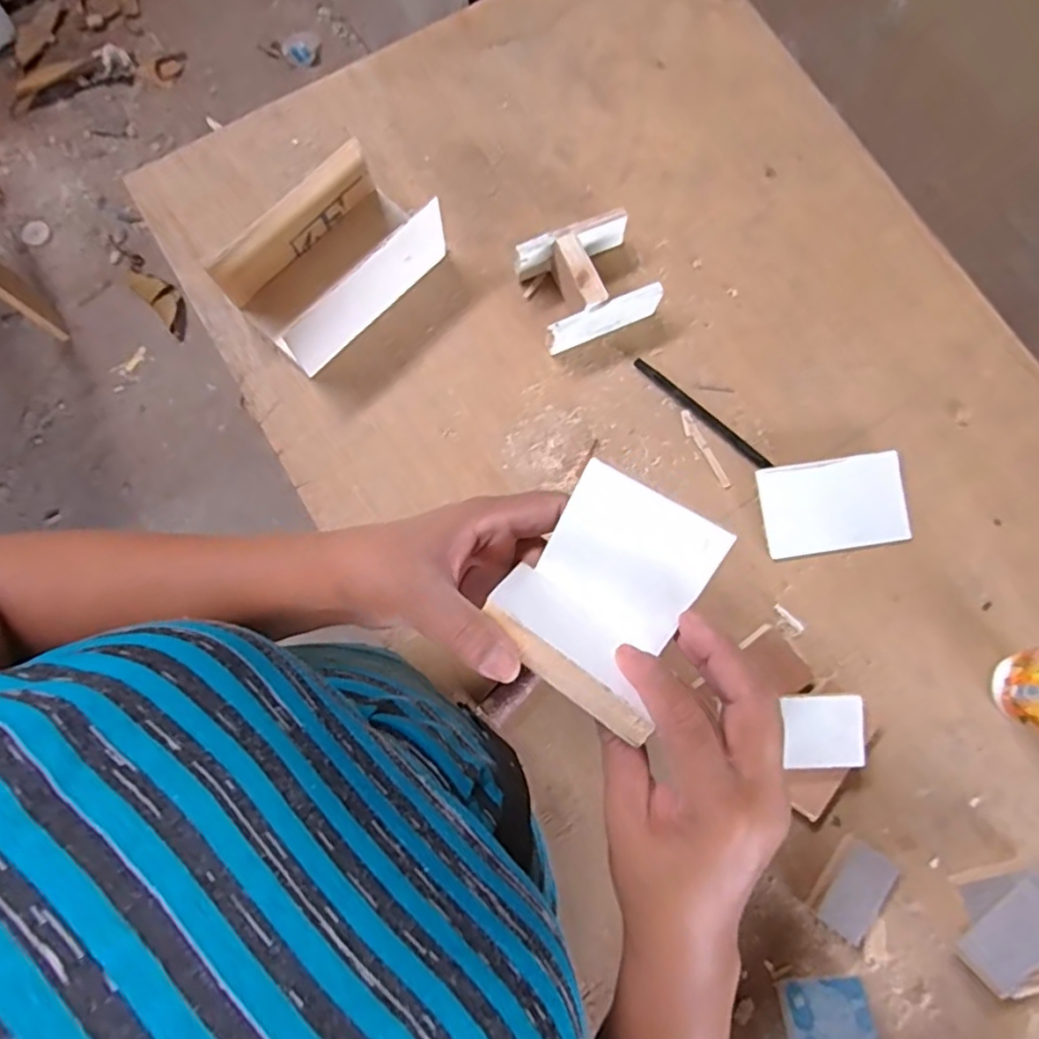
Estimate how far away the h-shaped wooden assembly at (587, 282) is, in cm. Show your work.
Edges: (548, 336), (663, 287)
True span ~ 9.2 cm
Apparent span = sqrt((663 - 548)**2 + (336 - 287)**2) = 125 px
Focal length ~ 660 px
Distance = focal length * true span / apparent span = 660 * 9.2 / 125 = 48.6 cm
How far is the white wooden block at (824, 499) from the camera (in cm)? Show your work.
Edges: (761, 516), (905, 494)
True span ~ 10.5 cm
Apparent span = sqrt((905 - 761)**2 + (516 - 494)**2) = 146 px
Distance = focal length * true span / apparent span = 660 * 10.5 / 146 = 47.5 cm
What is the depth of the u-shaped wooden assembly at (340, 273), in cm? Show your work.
Edges: (273, 344), (436, 197)
True span ~ 16.0 cm
Apparent span = sqrt((436 - 273)**2 + (344 - 197)**2) = 219 px
Distance = focal length * true span / apparent span = 660 * 16.0 / 219 = 48.2 cm
